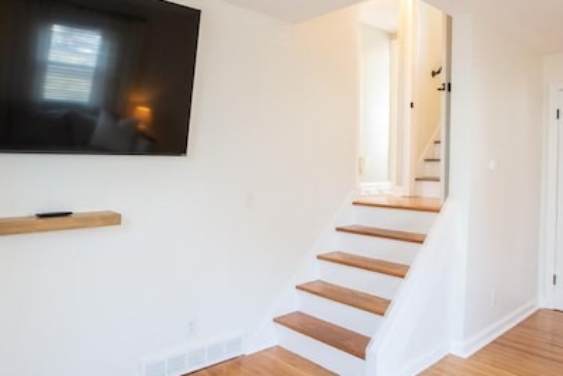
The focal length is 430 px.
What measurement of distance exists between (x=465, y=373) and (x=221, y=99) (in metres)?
2.35

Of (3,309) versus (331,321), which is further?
(331,321)

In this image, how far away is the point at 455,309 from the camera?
3289 mm

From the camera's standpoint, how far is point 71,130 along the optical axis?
188 cm

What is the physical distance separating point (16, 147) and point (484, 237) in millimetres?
3202

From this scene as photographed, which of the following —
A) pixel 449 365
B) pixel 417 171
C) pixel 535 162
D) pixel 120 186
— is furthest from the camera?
pixel 417 171

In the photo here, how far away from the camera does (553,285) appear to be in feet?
14.7

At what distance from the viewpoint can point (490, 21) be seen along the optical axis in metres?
3.30

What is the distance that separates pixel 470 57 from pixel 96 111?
2.57 meters

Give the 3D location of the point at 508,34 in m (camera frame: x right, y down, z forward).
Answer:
(1.75, -1.22, 3.60)

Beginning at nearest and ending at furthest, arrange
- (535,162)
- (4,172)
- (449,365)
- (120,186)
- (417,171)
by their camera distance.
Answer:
(4,172) → (120,186) → (449,365) → (535,162) → (417,171)

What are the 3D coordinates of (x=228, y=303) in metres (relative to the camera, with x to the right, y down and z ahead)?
(-0.37, 0.77, 2.88)

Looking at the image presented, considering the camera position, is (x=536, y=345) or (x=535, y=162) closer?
(x=536, y=345)

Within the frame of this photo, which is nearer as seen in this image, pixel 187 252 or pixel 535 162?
pixel 187 252

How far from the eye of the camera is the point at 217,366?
110 inches

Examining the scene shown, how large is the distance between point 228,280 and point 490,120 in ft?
7.53

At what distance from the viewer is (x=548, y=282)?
14.7 ft

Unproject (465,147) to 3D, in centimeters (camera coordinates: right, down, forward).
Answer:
(126, -30, 322)

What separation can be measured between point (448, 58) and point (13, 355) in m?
3.51

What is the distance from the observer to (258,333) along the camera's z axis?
10.1ft

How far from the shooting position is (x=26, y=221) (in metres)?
1.78

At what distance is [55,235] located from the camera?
202 cm

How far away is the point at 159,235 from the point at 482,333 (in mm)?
2549
